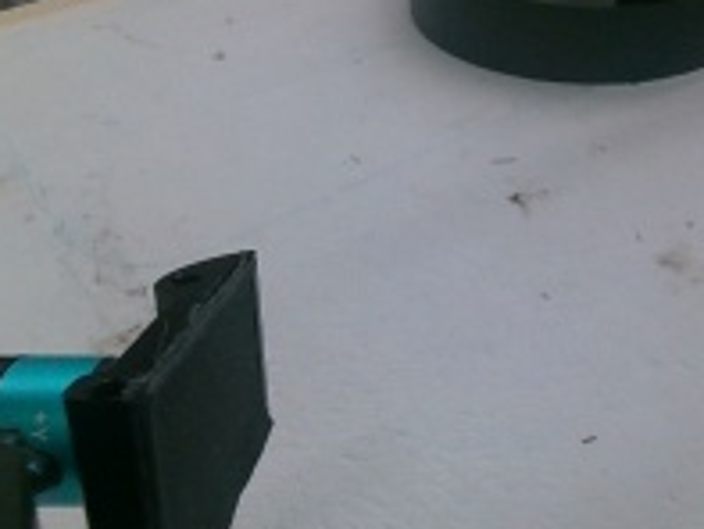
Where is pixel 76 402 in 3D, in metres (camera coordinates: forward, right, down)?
(0.075, -0.025, 0.013)

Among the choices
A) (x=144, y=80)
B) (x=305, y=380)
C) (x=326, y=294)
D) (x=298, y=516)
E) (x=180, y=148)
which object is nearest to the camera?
(x=298, y=516)

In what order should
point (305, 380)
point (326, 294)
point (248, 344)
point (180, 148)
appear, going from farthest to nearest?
point (180, 148) → point (326, 294) → point (305, 380) → point (248, 344)

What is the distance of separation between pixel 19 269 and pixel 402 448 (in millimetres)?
130

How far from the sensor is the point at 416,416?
179 mm

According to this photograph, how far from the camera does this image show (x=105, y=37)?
0.355 metres

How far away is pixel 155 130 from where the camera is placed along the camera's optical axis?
0.953 feet

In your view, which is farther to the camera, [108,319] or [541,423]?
[108,319]

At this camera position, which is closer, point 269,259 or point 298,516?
point 298,516

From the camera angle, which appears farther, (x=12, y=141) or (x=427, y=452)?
(x=12, y=141)

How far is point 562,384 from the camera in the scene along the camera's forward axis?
181 mm

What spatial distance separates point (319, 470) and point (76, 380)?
0.098m

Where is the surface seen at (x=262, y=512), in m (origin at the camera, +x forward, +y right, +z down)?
(0.164, -0.018, 0.052)

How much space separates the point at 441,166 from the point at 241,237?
0.069 m

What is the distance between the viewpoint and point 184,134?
286mm

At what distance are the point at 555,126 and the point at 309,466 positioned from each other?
156 mm

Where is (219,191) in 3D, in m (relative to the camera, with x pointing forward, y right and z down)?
(0.257, -0.041, -0.023)

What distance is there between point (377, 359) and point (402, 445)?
2.7cm

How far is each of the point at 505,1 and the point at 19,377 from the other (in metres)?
0.240

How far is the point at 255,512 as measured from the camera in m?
0.165

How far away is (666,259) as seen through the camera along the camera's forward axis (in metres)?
0.210

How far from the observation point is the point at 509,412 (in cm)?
17.7

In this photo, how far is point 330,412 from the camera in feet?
0.599
